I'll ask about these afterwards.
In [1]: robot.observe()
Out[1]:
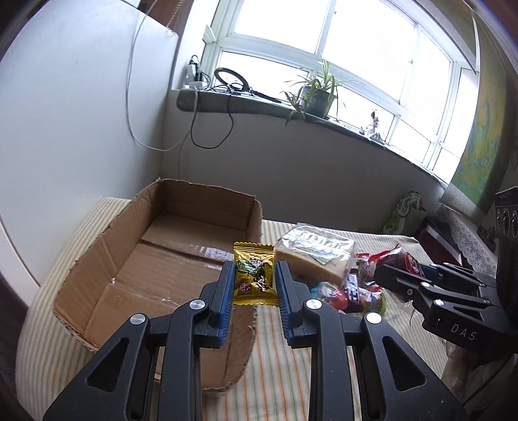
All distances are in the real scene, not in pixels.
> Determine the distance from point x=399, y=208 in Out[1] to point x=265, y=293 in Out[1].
As the crow flies, point x=399, y=208 in Out[1] to point x=265, y=293 in Out[1] is 1033 millimetres.
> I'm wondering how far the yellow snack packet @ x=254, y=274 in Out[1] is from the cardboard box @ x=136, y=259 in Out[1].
distance from the cardboard box @ x=136, y=259 in Out[1] to the yellow snack packet @ x=254, y=274 in Out[1] is roughly 192 millimetres
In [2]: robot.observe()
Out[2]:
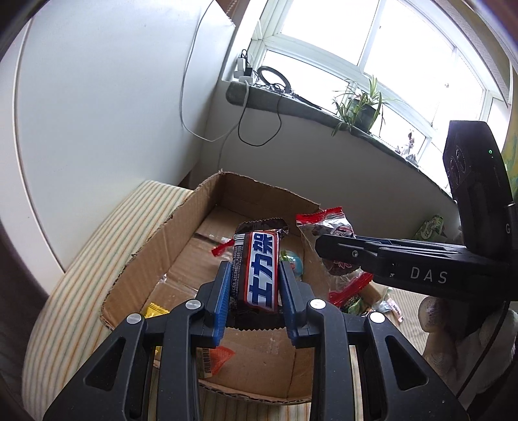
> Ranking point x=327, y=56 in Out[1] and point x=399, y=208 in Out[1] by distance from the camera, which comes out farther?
Looking at point x=327, y=56 in Out[1] and point x=399, y=208 in Out[1], the one further back is point x=327, y=56 in Out[1].
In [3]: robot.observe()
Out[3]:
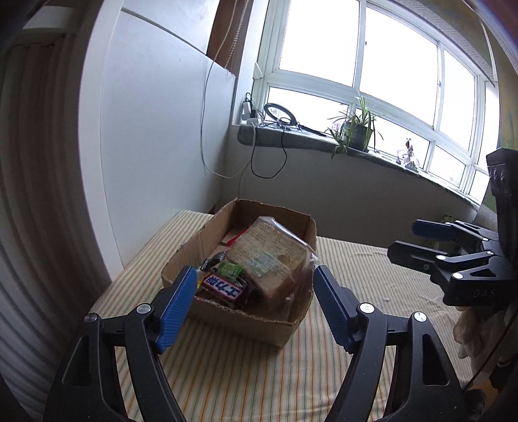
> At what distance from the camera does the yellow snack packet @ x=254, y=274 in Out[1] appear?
Looking through the camera, the yellow snack packet @ x=254, y=274 in Out[1] is about 115 millimetres away.
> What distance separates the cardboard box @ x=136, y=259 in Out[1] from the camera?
The camera's distance to the cardboard box @ x=136, y=259 in Out[1] comes out to 225 millimetres.
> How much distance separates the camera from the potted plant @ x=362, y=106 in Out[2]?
Judging by eye, the potted plant @ x=362, y=106 in Out[2] is 550 millimetres from the camera.
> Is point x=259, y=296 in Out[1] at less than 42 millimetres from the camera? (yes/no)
no
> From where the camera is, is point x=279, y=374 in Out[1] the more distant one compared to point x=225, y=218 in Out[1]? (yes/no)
no
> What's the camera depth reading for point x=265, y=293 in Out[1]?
Seen from the camera, point x=265, y=293 in Out[1] lies at a depth of 106 millimetres.
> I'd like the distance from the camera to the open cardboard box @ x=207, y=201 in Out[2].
From the lens, the open cardboard box @ x=207, y=201 in Out[2] is about 276 millimetres away.
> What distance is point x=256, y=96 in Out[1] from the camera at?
The depth of point x=256, y=96 in Out[1] is 1070 millimetres.
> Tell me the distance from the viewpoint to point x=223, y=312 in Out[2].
Point x=223, y=312 in Out[2] is at a depth of 81 millimetres.
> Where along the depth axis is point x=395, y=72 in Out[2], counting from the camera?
Point x=395, y=72 in Out[2] appears at a camera distance of 947 millimetres.
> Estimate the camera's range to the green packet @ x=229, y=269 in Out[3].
Seen from the camera, the green packet @ x=229, y=269 in Out[3] lies at a depth of 263 millimetres.
